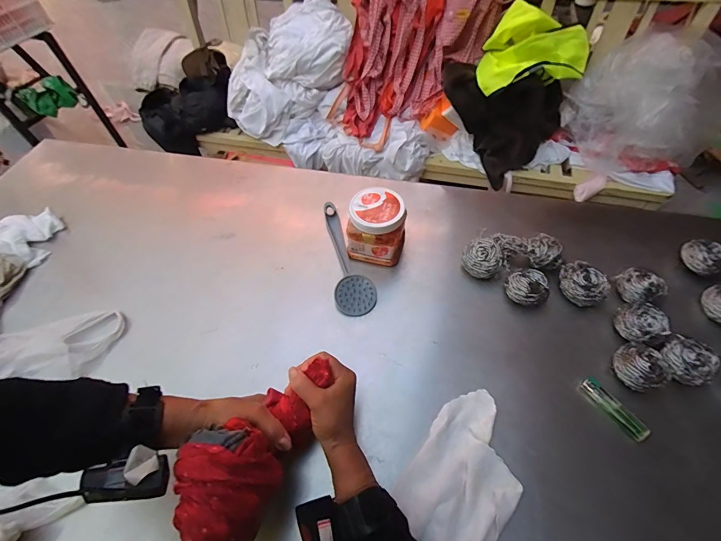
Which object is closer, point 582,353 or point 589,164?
point 582,353

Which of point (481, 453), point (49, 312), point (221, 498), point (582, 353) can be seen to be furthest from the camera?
point (49, 312)

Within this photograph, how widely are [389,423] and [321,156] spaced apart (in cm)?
116.1

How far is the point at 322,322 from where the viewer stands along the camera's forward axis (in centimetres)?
56.0

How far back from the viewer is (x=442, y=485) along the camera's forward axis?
40.9 cm

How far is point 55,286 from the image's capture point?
0.645m

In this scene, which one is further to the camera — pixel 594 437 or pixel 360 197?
pixel 360 197

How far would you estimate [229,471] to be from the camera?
31.1 cm

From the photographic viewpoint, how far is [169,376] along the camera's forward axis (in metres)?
0.524

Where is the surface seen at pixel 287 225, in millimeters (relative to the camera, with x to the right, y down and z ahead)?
(-142, -87, 682)

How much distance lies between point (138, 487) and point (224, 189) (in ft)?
1.865

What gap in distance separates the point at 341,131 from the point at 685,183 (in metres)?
1.909

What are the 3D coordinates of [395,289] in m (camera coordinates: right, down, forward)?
(0.060, 0.033, 0.593)

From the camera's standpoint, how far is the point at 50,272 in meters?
0.667

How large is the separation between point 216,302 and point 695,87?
1565mm

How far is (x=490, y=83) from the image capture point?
1.138 metres

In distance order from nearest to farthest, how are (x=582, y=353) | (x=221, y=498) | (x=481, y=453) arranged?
(x=221, y=498)
(x=481, y=453)
(x=582, y=353)

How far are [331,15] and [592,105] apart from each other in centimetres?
96.7

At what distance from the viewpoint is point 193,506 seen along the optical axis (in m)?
0.300

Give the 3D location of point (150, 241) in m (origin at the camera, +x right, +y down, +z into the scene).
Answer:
(-0.419, -0.059, 0.697)

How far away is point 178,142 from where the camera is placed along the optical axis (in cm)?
155.3

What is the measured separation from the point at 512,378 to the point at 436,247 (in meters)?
0.250

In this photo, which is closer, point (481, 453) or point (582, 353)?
point (481, 453)
